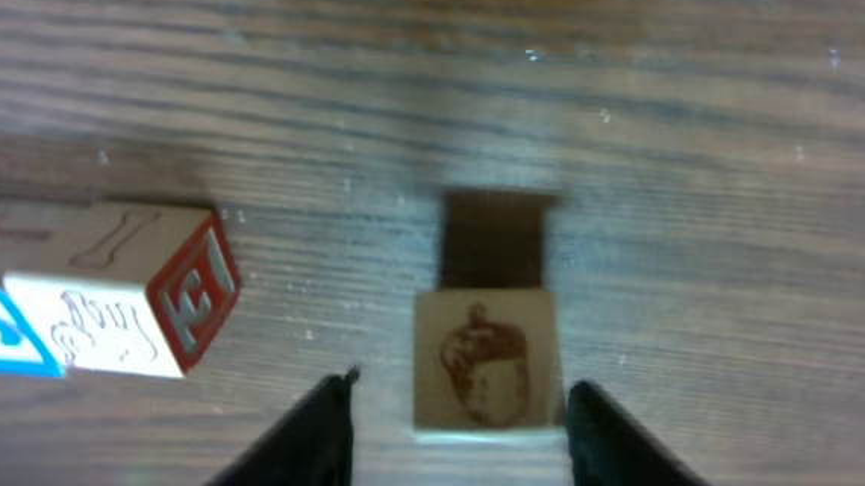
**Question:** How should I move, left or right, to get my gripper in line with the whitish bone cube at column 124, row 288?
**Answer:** Left.

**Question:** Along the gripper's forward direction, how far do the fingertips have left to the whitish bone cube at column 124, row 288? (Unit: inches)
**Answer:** About 0.5 inches.

